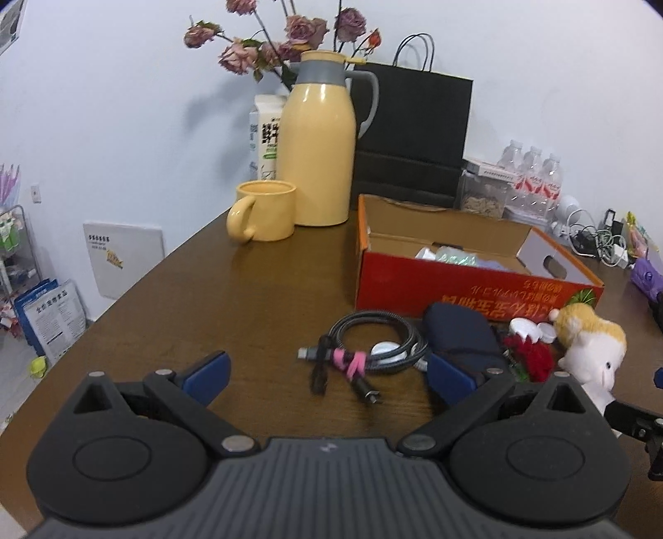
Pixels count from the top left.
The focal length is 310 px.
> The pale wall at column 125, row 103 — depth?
I'd say 69.2 cm.
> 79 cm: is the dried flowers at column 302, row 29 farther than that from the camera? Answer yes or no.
No
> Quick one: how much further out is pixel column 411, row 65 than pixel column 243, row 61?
14.8 cm behind.
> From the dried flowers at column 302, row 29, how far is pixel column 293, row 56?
It's about 5.8 cm.
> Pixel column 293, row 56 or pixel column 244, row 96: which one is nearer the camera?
Closer: pixel column 293, row 56
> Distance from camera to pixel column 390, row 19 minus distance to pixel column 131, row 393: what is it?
45.5 cm behind.
